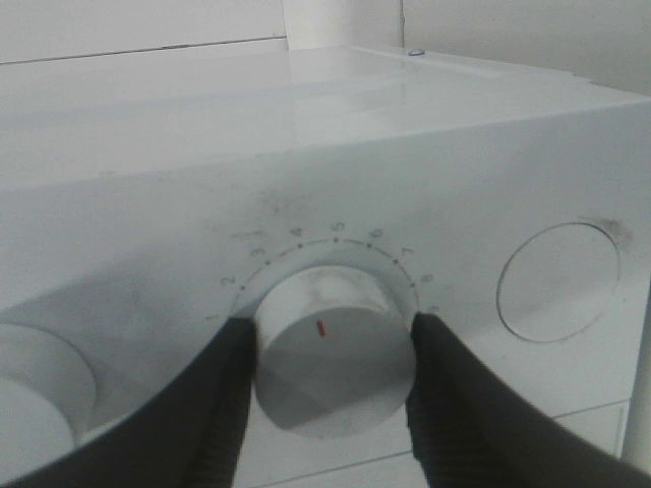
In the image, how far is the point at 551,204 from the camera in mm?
126

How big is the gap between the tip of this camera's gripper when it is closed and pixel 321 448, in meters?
0.036

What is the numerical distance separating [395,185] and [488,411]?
0.053 metres

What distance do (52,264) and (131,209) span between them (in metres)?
0.020

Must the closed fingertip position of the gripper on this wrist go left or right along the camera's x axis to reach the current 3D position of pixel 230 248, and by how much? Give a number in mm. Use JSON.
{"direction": "left", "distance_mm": 22}

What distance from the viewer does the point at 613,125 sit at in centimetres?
12.2

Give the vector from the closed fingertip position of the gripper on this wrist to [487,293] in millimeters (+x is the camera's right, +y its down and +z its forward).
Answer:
(41, -14, 11)

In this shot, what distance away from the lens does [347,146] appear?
11.1 centimetres

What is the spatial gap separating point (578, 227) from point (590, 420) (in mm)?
67

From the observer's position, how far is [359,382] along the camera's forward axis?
0.110 metres

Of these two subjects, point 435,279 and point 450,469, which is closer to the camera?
point 450,469

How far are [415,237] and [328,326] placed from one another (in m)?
0.033

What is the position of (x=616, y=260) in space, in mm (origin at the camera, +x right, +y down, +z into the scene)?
(77, 10, 135)

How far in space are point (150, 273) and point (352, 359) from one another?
48 millimetres

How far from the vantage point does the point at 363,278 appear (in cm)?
11.6

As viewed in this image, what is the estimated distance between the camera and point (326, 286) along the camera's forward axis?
11.0cm

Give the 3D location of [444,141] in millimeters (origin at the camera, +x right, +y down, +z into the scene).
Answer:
(27, -19, 115)

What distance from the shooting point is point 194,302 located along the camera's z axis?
11.6cm

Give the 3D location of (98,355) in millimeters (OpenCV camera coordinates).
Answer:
(-52, 30, 116)

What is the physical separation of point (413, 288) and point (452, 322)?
1.6 cm

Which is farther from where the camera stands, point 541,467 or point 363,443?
point 363,443

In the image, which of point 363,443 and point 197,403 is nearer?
point 197,403

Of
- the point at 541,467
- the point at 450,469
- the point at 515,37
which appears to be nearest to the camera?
the point at 541,467

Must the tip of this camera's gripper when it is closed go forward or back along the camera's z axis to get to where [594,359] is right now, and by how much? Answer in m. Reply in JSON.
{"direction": "forward", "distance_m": 0.027}

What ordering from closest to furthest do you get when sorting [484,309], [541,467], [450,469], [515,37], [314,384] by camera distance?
[541,467] → [450,469] → [314,384] → [484,309] → [515,37]

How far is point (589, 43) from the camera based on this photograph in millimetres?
174

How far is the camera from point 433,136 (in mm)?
114
